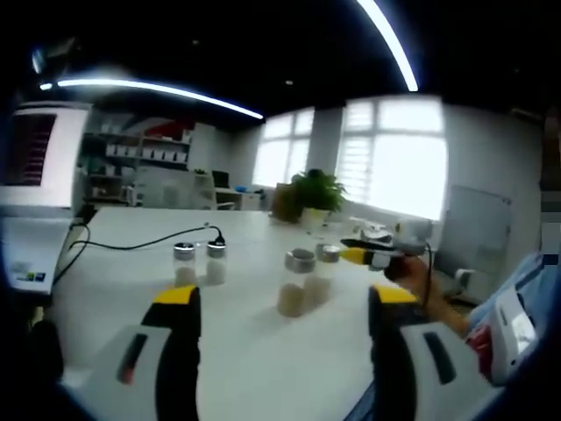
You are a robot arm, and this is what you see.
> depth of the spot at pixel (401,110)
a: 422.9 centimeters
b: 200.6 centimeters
b
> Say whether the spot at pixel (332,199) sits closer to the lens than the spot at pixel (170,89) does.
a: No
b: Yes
b
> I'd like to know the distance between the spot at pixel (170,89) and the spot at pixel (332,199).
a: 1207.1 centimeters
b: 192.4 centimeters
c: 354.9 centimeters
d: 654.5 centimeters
c
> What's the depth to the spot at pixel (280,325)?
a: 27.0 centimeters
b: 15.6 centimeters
a
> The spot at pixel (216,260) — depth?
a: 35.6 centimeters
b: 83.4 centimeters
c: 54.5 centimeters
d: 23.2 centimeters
a
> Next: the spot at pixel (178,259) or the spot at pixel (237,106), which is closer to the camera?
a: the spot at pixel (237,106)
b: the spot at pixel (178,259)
b
